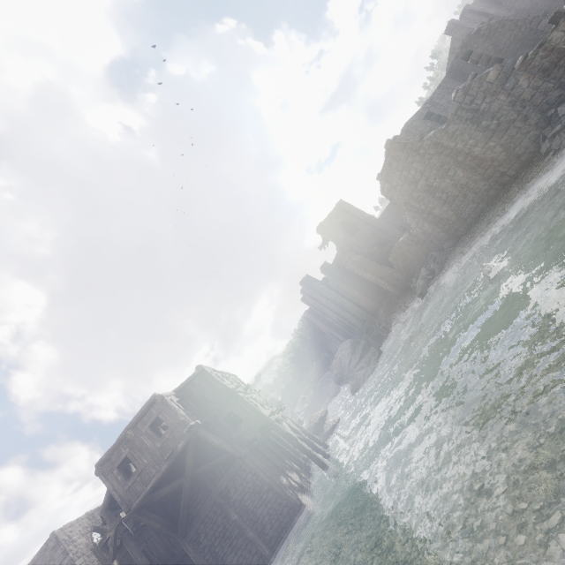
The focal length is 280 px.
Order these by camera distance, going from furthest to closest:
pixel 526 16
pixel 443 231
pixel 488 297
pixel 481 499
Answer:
pixel 526 16, pixel 443 231, pixel 488 297, pixel 481 499

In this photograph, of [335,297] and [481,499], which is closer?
[481,499]

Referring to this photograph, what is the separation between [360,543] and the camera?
8.19 metres

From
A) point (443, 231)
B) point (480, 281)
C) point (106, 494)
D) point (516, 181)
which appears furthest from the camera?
point (443, 231)

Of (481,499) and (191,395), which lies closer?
(481,499)

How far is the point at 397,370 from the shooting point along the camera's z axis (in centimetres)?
1775

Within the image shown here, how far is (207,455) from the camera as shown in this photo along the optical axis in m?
16.3

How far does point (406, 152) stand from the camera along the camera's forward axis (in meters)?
17.6

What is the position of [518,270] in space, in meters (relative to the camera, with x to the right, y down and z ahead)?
(8.67, -0.44, 10.37)

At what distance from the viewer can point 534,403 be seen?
563cm

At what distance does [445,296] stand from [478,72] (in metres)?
26.1

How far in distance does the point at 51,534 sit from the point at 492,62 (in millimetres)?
42493

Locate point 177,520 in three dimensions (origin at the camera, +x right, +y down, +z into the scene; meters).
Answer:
(-5.70, 12.86, 15.27)

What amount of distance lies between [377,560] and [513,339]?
21.9ft

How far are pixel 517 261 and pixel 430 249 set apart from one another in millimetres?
12199

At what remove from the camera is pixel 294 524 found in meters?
14.6

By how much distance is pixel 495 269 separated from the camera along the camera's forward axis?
1170 centimetres

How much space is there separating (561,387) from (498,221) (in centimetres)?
1236

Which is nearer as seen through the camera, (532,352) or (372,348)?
(532,352)

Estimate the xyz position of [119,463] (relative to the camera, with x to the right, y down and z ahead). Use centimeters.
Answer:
(-849, 941, 1473)

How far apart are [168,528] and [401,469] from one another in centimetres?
1298

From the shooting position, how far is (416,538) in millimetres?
6137

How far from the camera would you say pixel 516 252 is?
37.3 feet
